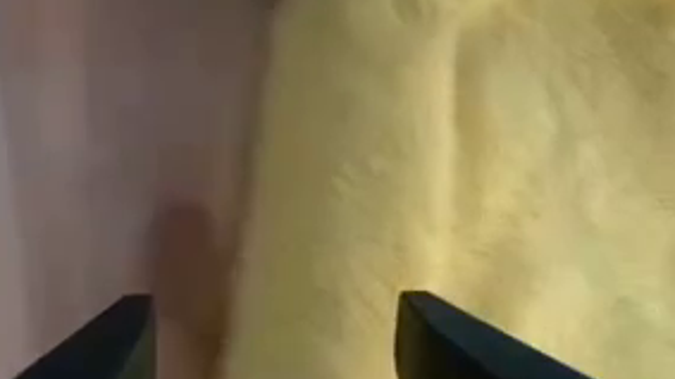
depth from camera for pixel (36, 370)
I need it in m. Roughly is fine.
0.08 meters or so.
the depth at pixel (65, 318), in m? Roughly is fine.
It's roughly 0.14 meters from the lens.
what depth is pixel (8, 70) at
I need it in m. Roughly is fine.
Somewhere near 0.15 meters.
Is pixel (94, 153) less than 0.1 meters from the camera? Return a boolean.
false
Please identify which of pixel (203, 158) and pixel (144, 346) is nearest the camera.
Pixel (144, 346).
